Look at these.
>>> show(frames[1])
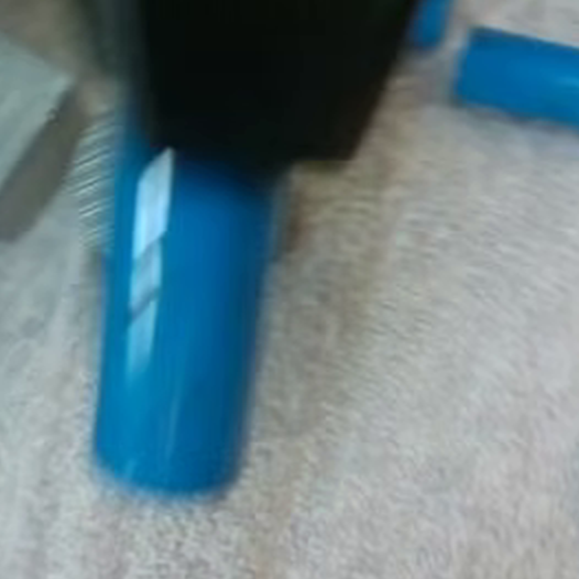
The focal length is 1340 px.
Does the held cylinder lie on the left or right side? Left
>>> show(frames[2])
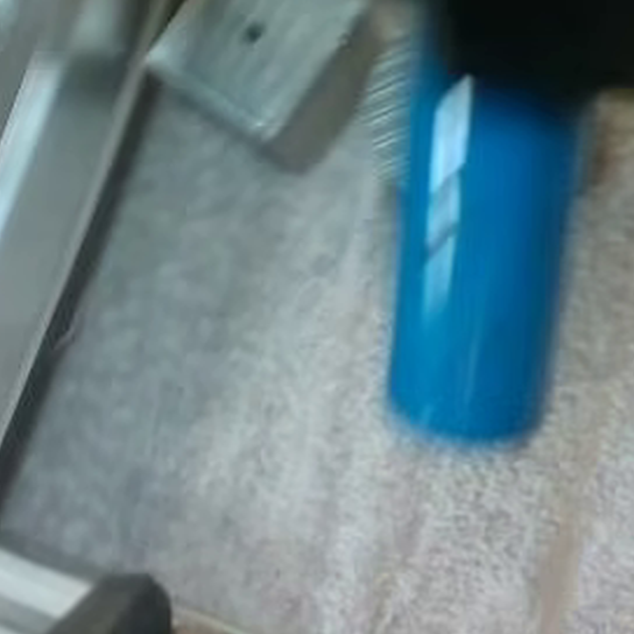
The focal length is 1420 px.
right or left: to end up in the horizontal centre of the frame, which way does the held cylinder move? Left
